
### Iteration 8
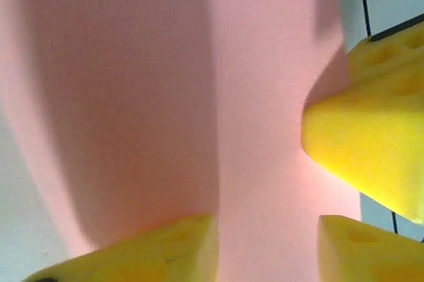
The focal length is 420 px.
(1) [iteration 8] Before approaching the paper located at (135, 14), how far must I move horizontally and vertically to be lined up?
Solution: 33 millimetres to the left / 40 millimetres up

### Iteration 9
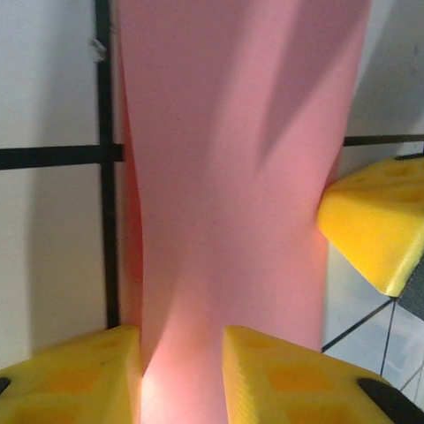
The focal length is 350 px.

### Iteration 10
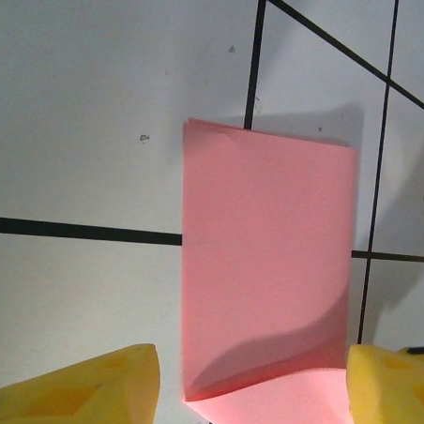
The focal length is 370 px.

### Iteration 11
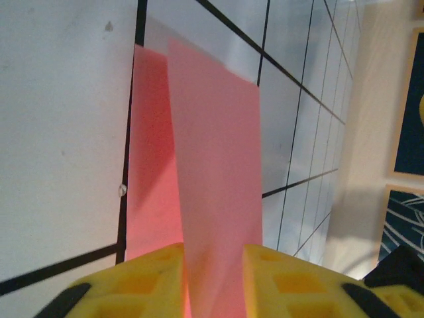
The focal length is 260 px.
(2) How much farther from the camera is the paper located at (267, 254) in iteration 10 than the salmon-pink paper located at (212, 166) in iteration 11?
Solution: 43 millimetres
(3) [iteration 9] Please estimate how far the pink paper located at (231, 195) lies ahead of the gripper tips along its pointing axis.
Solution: 28 millimetres
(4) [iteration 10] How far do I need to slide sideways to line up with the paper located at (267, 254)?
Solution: 7 millimetres to the right
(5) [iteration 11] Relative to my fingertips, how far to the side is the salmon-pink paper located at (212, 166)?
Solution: 1 millimetre to the left
